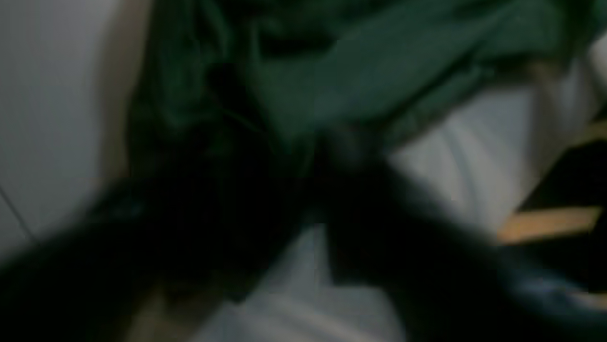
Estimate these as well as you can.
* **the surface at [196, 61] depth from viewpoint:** 198 mm.
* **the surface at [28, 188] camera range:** 160 mm.
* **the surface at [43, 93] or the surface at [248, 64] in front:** The surface at [43, 93].
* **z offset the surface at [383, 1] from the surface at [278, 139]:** 83 mm.
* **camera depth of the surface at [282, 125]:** 182 mm.
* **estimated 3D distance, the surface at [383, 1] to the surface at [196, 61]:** 139 mm.
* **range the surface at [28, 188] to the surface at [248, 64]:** 120 mm.
